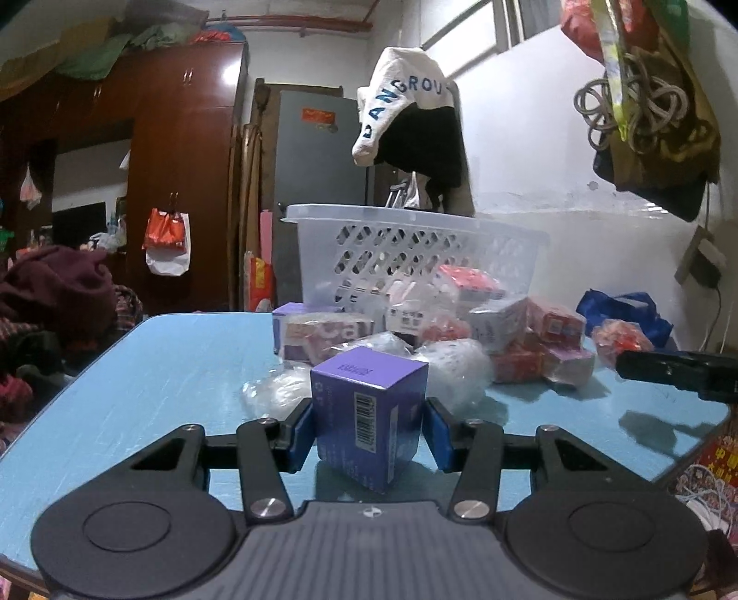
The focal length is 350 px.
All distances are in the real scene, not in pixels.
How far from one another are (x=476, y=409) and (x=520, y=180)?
3.510ft

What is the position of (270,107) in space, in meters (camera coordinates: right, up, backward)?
(-0.828, 1.850, -2.376)

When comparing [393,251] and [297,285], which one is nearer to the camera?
[393,251]

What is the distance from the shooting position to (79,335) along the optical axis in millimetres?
643

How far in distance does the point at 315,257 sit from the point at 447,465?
241 mm

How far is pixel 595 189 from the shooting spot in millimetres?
720

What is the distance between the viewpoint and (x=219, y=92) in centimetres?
184.7

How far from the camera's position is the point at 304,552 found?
0.158ft

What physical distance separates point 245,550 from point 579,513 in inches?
2.43

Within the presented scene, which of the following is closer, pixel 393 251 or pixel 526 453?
pixel 526 453

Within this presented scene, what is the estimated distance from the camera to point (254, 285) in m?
2.474

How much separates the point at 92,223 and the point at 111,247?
424 mm

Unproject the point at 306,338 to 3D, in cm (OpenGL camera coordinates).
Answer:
(-4.4, -0.8, -23.9)

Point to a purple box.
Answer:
[369, 416]

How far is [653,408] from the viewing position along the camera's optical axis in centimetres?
21.1

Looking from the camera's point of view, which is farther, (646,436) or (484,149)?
(484,149)

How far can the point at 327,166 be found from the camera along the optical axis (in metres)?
2.553

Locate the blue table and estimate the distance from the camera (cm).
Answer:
[162, 383], 21.7 cm

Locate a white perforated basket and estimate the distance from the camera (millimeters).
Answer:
(415, 249), 309 millimeters

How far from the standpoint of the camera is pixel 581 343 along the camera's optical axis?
257 mm
